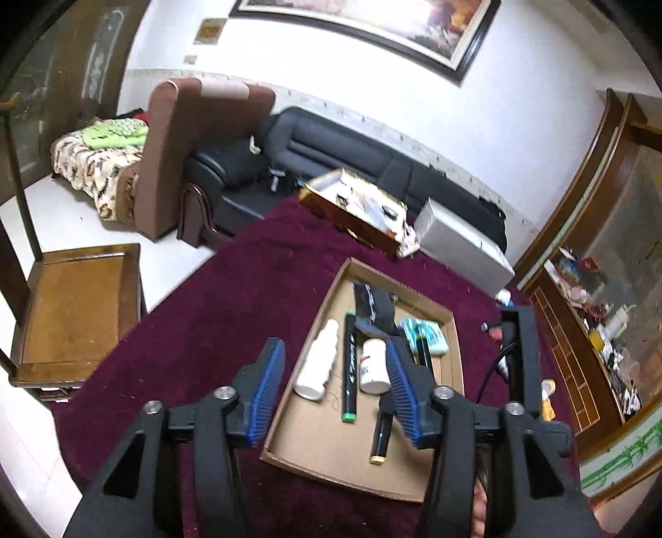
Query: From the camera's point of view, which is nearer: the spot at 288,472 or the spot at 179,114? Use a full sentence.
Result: Of the spot at 288,472 and the spot at 179,114, the camera is closer to the spot at 288,472.
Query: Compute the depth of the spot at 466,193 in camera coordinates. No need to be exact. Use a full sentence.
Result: The distance from the camera to the spot at 466,193 is 59 inches.
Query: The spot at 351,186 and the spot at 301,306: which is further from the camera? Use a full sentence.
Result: Of the spot at 351,186 and the spot at 301,306, the one with the larger depth is the spot at 351,186.
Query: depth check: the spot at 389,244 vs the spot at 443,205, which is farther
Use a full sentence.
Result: Comparing the spot at 389,244 with the spot at 443,205, the object at greater depth is the spot at 443,205.
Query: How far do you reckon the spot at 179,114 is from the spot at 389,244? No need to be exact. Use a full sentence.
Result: The spot at 179,114 and the spot at 389,244 are 43 inches apart.
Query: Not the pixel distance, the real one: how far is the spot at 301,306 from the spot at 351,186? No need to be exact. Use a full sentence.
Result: The distance of the spot at 301,306 from the spot at 351,186 is about 17 inches.
